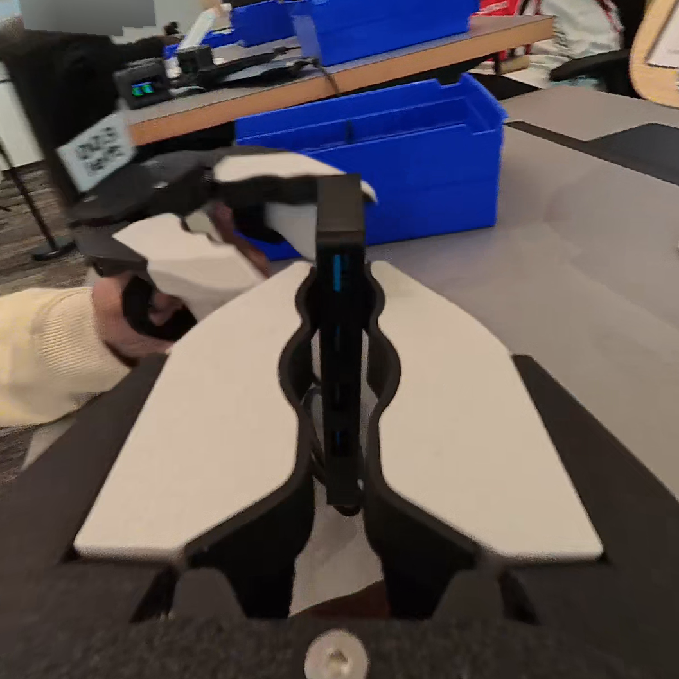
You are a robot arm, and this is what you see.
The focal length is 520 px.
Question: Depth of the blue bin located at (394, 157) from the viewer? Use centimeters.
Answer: 43.3 cm

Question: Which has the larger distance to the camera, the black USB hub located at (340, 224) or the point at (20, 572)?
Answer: The black USB hub located at (340, 224)

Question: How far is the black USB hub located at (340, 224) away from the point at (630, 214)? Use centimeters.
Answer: 43.8 cm

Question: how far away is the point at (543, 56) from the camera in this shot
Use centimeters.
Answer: 123.7 cm

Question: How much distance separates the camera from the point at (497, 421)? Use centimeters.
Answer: 8.2 cm

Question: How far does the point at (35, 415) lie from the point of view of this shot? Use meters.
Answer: 0.369 m

